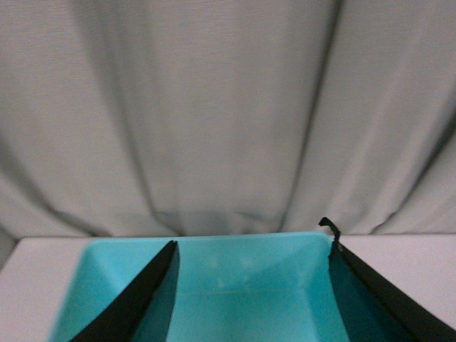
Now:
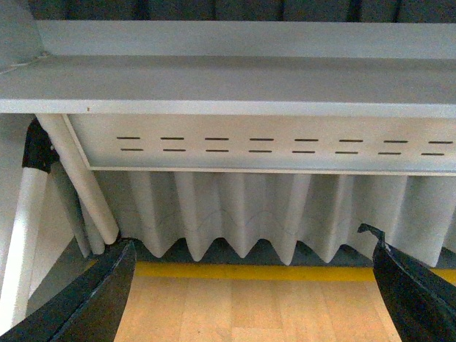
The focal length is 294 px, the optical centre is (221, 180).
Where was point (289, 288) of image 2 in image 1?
hidden
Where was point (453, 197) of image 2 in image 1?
out of view
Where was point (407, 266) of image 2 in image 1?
on the gripper
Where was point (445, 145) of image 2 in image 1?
out of view
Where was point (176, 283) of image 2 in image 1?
hidden
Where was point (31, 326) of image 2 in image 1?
on the gripper
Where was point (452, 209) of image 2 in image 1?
out of view
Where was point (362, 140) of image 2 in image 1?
out of view
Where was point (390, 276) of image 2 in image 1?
on the gripper
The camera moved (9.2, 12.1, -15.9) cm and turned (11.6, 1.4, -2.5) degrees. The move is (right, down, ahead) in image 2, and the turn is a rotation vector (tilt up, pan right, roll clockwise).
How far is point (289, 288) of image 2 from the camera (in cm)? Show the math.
Same point in image 1: hidden, so can't triangulate
Estimated depth: about 74.7 cm
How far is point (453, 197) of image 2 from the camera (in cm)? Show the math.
Same point in image 1: out of view, so can't triangulate
Estimated depth: about 66.0 cm
